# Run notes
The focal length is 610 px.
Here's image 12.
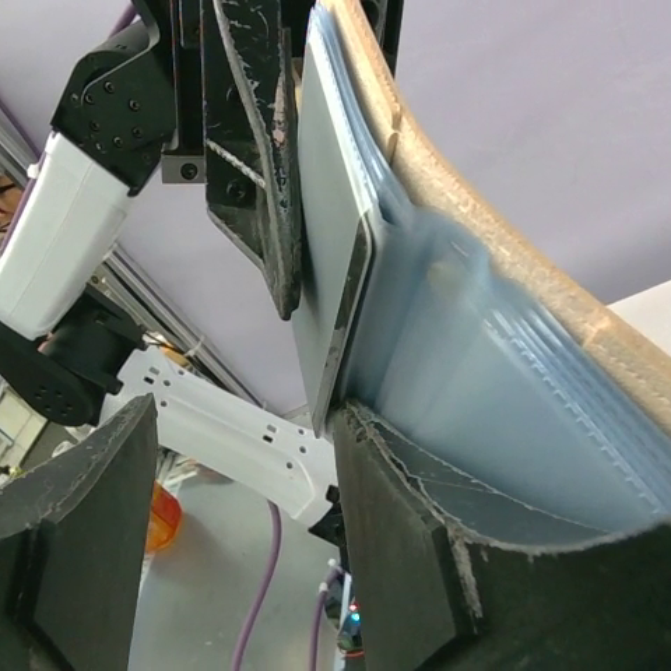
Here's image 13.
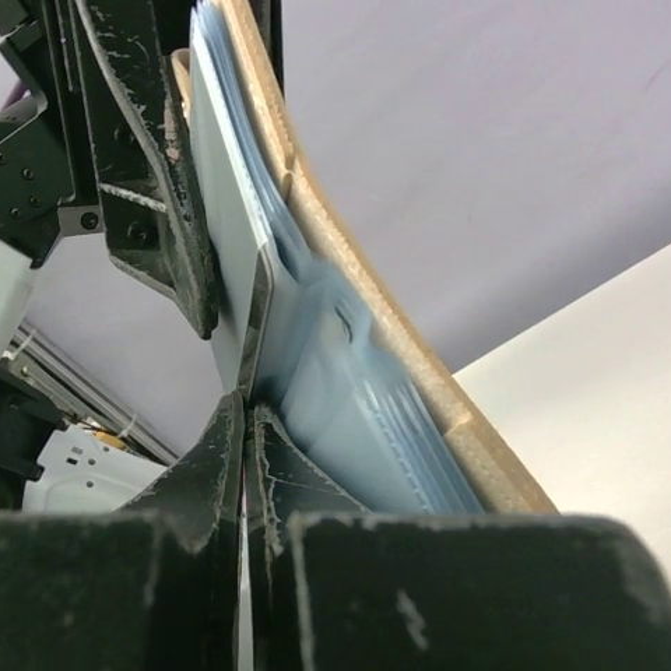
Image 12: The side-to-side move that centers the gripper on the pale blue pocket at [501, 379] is 3.7 centimeters to the right.
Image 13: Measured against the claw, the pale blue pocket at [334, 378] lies right.
